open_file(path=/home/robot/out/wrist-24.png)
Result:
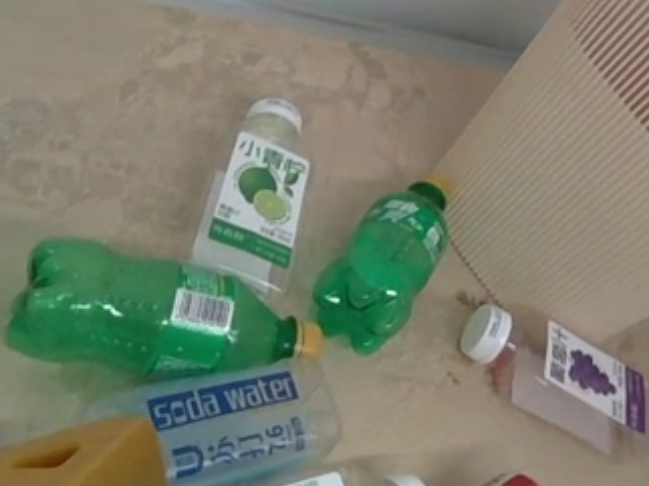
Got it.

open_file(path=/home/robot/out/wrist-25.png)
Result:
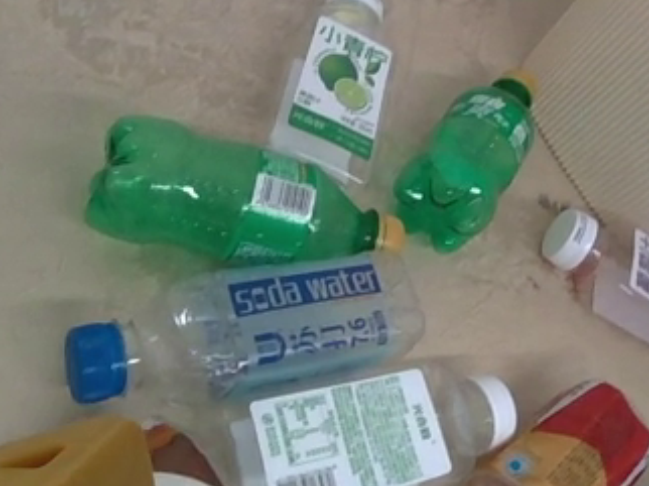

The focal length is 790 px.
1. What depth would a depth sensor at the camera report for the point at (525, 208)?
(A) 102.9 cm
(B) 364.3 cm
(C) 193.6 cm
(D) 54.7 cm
D
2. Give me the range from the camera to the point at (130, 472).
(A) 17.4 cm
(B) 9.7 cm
B
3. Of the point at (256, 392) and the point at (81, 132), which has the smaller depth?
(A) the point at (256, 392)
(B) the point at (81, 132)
A
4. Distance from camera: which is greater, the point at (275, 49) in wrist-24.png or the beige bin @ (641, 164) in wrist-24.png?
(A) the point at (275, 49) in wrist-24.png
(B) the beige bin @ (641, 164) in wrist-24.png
A
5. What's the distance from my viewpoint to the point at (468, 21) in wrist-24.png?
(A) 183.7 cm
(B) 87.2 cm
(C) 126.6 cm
B
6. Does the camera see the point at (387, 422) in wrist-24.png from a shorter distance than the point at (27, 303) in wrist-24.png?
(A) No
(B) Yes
A
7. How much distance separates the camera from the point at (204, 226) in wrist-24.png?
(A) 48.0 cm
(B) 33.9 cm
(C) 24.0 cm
A
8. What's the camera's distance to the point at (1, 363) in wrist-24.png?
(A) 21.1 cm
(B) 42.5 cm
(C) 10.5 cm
B
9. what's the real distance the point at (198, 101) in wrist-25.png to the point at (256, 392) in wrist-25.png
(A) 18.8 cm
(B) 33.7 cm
A
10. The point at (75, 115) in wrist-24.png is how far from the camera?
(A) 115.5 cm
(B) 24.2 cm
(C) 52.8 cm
C
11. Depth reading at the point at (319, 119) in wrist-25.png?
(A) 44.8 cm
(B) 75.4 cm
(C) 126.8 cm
A
